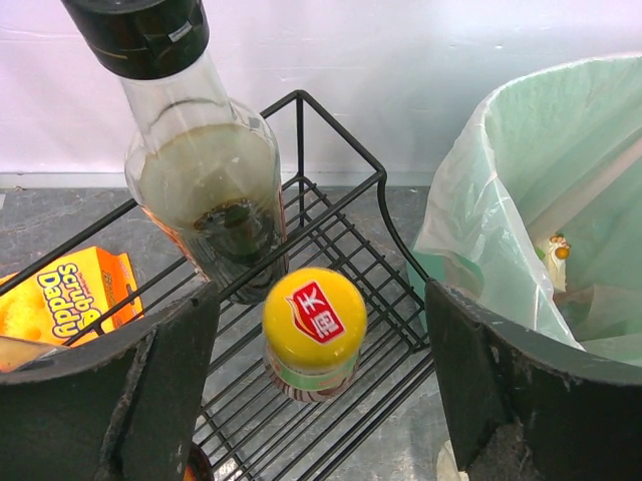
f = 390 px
If a detector's box slid from the sauce bottle seen at (204, 167) onto the small yellow-labelled bottle seen at (315, 316) by mistake, did it slide left or right? -> right
If the small yellow-labelled bottle seen at (315, 316) were packed so it is in the same image column as the sauce bottle seen at (204, 167), would that mean pushing it right? -> no
